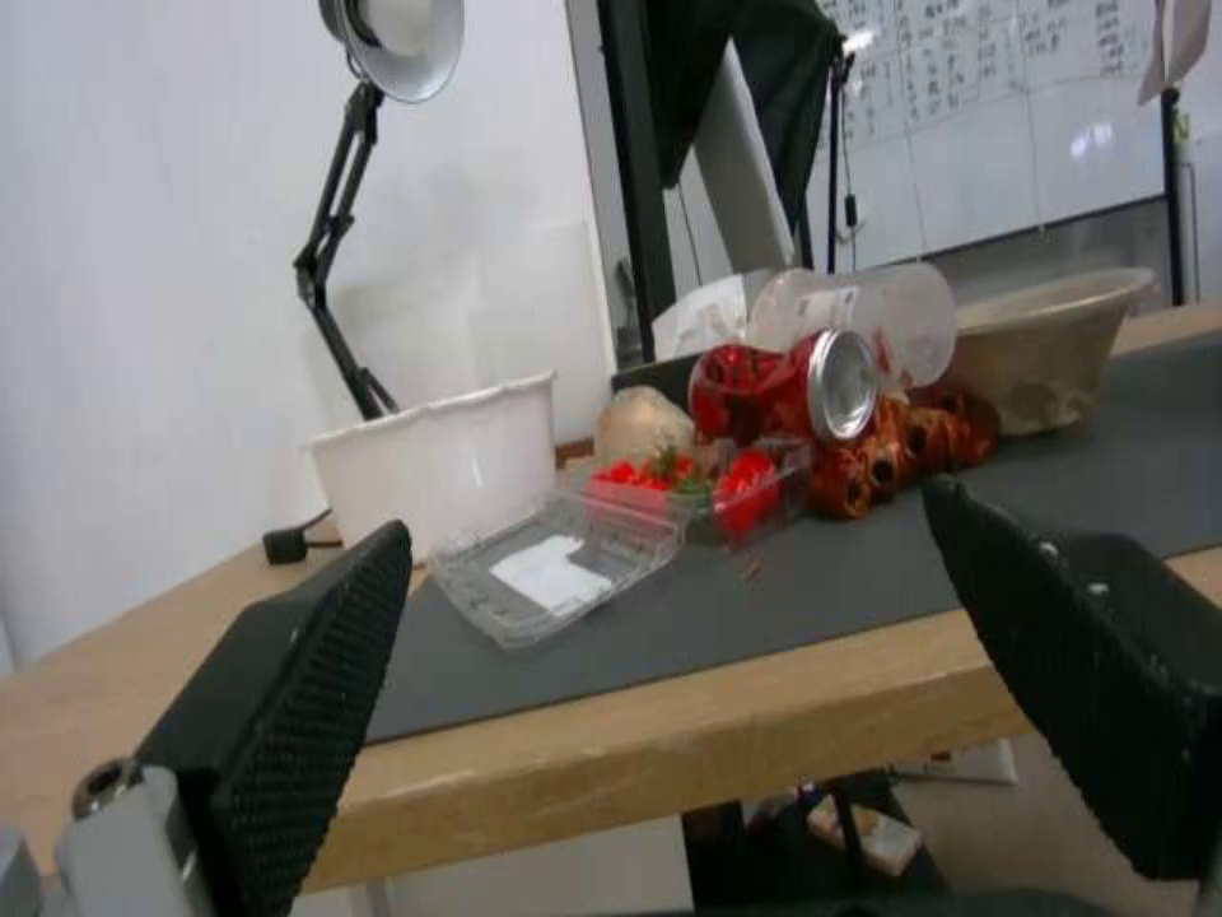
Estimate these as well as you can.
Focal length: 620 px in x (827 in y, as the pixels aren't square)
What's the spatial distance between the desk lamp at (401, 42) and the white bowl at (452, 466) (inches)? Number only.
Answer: 11.9
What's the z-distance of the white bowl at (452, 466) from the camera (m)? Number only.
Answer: 0.478
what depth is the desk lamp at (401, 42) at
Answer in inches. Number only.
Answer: 21.7
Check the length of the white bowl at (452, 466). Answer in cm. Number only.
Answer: 18.6
